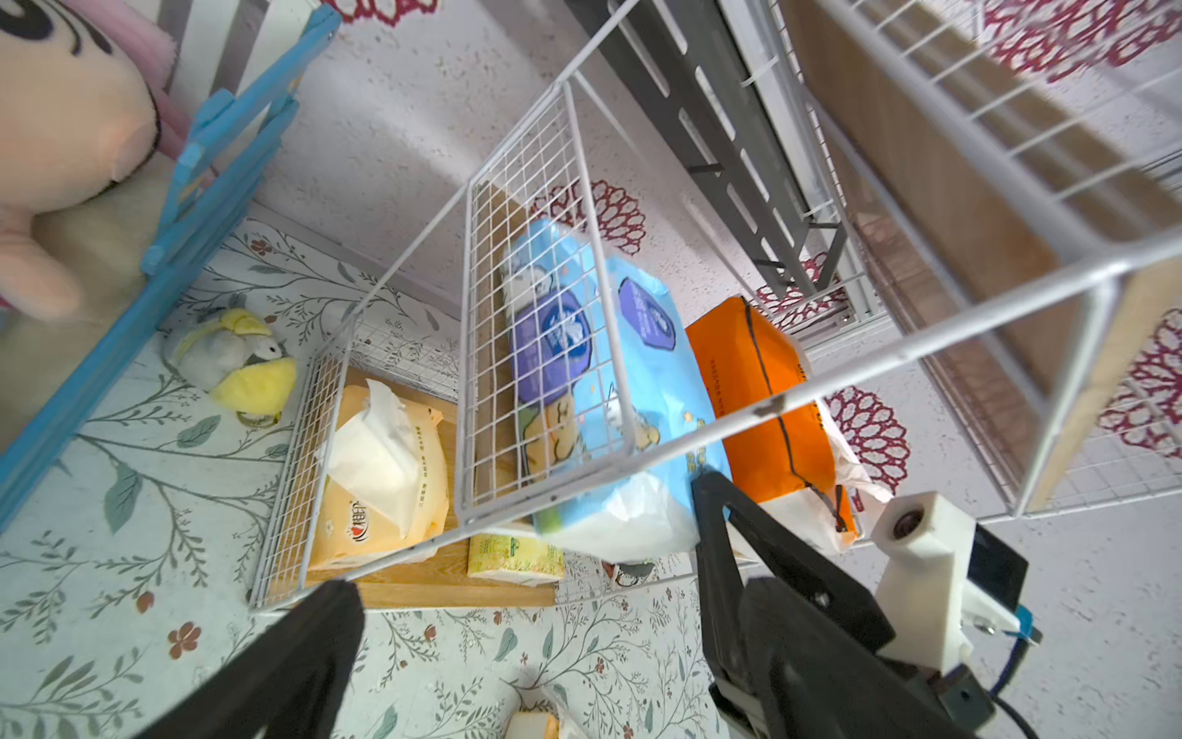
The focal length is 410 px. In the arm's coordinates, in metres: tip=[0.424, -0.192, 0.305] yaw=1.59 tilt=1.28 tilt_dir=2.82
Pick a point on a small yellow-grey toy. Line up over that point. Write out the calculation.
Small yellow-grey toy: pixel (228, 355)
Where the gripper would land: (205, 667)
Offset right in the picture ≈ -0.071 m, after correcting for the viewing angle (in raw pixels, the point is right of the landing spot)
Offset up in the picture ≈ 0.160 m
Picture right, in the arm's axes = (cos(yaw), sin(yaw)) = (cos(1.59), sin(1.59)) = (-0.019, 1.000)
Picture up, in the arm's axes = (-sin(yaw), cos(yaw)) = (-1.000, -0.019)
Move = offset right * picture right + offset up * picture up = -0.071 * (-0.019, 1.000) + 0.160 * (-1.000, -0.019) = (-0.159, -0.074) m
Goal = tip + move = (0.424, -0.192) + (-0.159, -0.074) = (0.265, -0.266) m
Length of the move = sqrt((-0.159)^2 + (-0.074)^2) = 0.175 m
Lined up to begin with (within 0.02 m)? 0.175 >= 0.02, so no
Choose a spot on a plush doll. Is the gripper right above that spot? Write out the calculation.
Plush doll: pixel (80, 124)
Where the gripper would land: (205, 667)
Offset right in the picture ≈ -0.160 m
Offset up in the picture ≈ 0.168 m
Picture right, in the arm's axes = (cos(yaw), sin(yaw)) = (cos(1.59), sin(1.59)) = (-0.019, 1.000)
Picture up, in the arm's axes = (-sin(yaw), cos(yaw)) = (-1.000, -0.019)
Move = offset right * picture right + offset up * picture up = -0.160 * (-0.019, 1.000) + 0.168 * (-1.000, -0.019) = (-0.165, -0.163) m
Goal = tip + move = (0.424, -0.192) + (-0.165, -0.163) = (0.259, -0.355) m
Length of the move = sqrt((-0.165)^2 + (-0.163)^2) = 0.232 m
Lined up (within 0.02 m)? 0.232 >= 0.02, so no
